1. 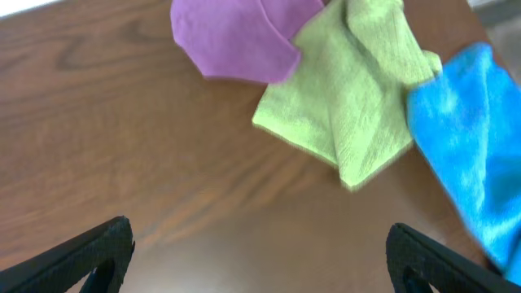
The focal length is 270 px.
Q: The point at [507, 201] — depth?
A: Around 278 mm
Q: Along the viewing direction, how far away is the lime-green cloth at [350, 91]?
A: Around 308 mm
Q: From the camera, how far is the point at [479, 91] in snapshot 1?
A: Around 308 mm
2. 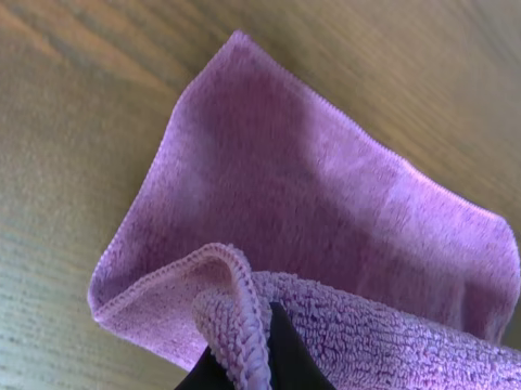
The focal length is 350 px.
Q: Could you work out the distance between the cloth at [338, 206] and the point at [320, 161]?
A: Around 30 mm
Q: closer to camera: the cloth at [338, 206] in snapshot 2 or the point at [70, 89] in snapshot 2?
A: The point at [70, 89] in snapshot 2
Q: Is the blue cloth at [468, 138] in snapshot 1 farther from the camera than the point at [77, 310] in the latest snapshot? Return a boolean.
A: True
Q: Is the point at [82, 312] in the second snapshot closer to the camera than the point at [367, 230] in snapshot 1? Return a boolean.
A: True
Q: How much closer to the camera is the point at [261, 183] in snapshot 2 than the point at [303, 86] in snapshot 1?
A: 131 mm
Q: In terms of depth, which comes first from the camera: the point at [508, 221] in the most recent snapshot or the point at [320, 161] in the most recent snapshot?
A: The point at [320, 161] in the most recent snapshot
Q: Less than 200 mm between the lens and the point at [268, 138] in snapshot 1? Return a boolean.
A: False
